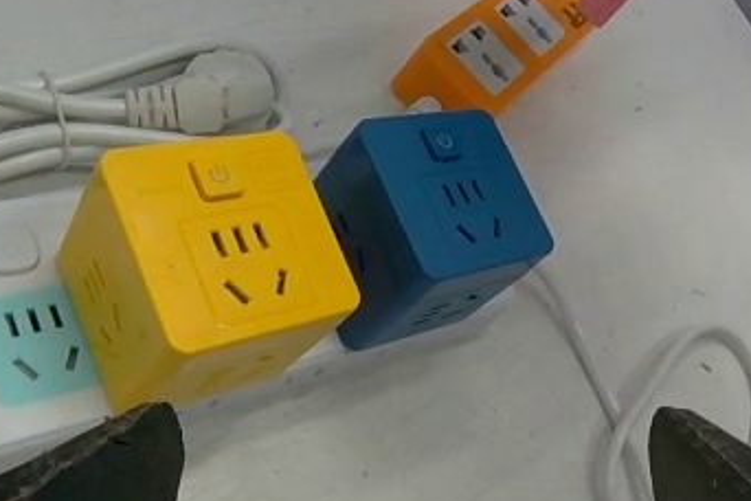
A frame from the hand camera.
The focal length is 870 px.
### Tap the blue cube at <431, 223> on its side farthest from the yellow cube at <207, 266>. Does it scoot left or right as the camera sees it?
Left.

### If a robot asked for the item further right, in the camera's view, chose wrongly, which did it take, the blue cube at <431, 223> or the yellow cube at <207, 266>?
The yellow cube.

